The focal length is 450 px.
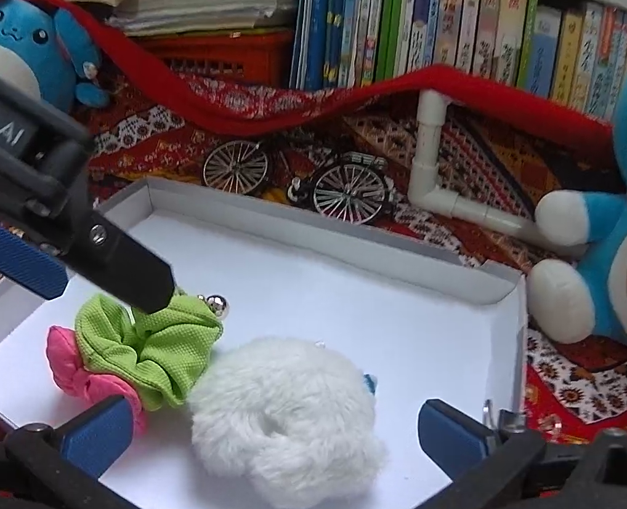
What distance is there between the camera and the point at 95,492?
6.0 centimetres

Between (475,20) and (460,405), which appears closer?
(460,405)

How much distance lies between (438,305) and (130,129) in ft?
1.258

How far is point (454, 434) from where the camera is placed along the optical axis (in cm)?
10.5

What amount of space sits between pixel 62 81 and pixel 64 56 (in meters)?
0.028

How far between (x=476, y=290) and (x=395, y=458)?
140 millimetres

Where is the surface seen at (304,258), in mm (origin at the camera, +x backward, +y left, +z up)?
(-335, 6, -3)

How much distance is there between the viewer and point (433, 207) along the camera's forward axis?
413 mm

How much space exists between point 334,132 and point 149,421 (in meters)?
0.319

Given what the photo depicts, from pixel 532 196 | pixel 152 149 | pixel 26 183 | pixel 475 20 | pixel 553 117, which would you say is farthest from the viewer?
pixel 152 149

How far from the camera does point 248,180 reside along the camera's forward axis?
0.420 m

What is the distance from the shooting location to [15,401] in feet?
0.691

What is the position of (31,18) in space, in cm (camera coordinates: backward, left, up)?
(-37.8, 29.6, 26.3)

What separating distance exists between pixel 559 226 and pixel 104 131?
1.565 feet

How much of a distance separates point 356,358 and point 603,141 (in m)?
0.259

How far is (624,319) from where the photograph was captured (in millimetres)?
257

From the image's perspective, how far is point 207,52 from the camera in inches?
16.50

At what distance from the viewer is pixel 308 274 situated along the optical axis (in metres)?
0.321

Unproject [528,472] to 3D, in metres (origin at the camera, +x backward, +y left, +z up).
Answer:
(-0.075, -0.043, -0.042)

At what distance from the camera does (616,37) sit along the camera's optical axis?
31.7 cm

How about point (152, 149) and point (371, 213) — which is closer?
point (371, 213)

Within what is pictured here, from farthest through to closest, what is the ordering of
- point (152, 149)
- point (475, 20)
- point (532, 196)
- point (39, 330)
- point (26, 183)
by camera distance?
point (152, 149) > point (532, 196) > point (475, 20) > point (39, 330) > point (26, 183)

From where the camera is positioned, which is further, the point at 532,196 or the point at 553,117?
the point at 532,196
